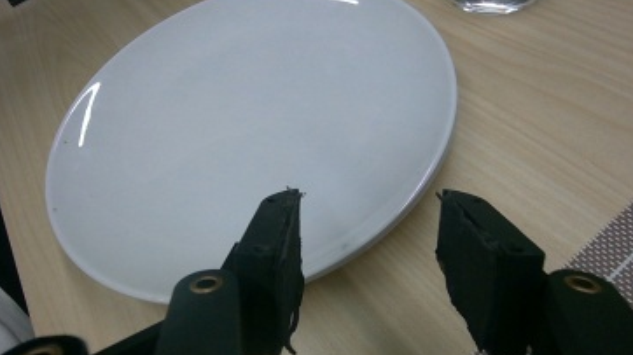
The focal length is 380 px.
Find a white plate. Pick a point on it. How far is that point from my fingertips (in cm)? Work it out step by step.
Where the fingertips would meet: at (366, 215), depth ≈ 11.2 cm
White plate: at (282, 90), depth ≈ 21.2 cm
Forward = object depth − fingertip depth = 21.2 − 11.2 = 10.0 cm
Right of the fingertips ≈ -3.9 cm
Down from the fingertips ≈ -6.4 cm
Distance = √(forward² + right² + down²) = √(10.0² + (-3.9)² + (-6.4)²) = 12.5 cm
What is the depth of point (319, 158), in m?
0.183
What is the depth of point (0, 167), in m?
0.230
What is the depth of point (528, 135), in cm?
17.3
